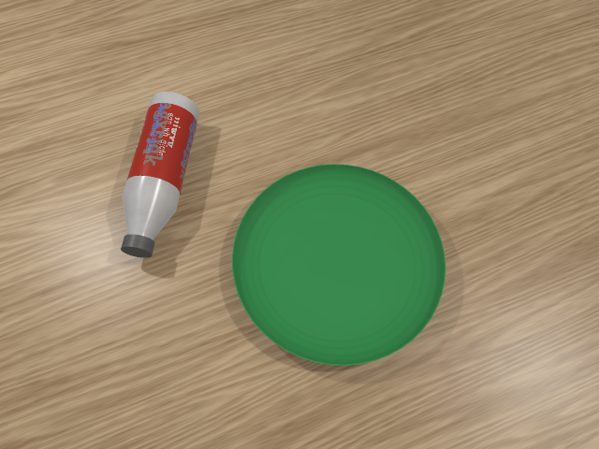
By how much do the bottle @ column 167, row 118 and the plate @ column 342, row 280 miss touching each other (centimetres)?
7 centimeters
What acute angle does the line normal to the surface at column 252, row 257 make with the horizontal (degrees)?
62 degrees
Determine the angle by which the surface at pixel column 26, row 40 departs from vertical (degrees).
90 degrees
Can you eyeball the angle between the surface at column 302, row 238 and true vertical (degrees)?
90 degrees
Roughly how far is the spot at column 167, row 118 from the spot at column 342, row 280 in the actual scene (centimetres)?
25 centimeters
